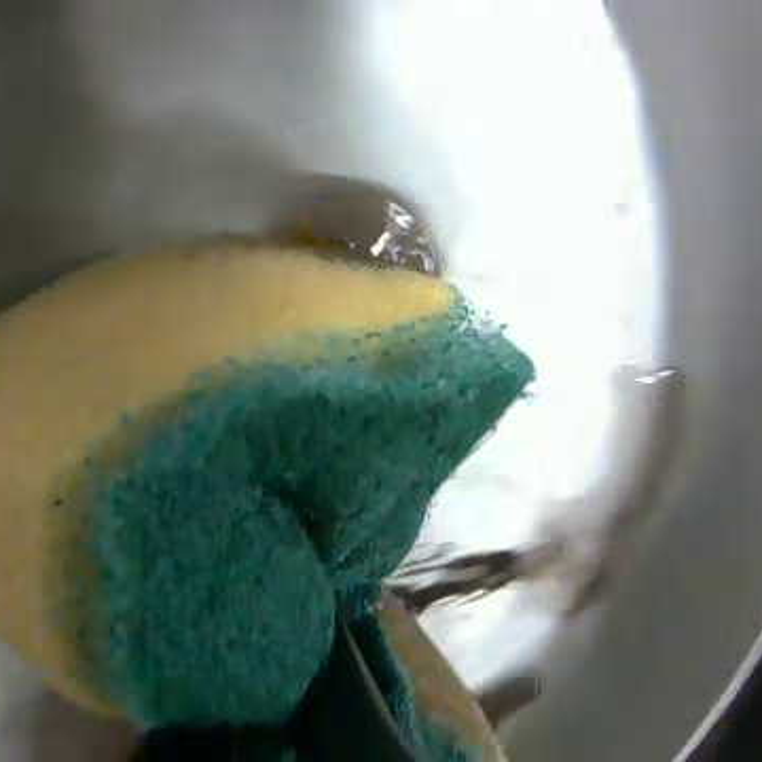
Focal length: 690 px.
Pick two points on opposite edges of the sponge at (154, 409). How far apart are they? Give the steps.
Physical span ~ 5.0 cm
Edges: (21, 304), (378, 586)
Apparent span = sqrt((378 - 21)**2 + (586 - 304)**2) = 455 px
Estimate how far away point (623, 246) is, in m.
0.109
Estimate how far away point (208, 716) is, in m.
0.061
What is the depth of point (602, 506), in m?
0.125
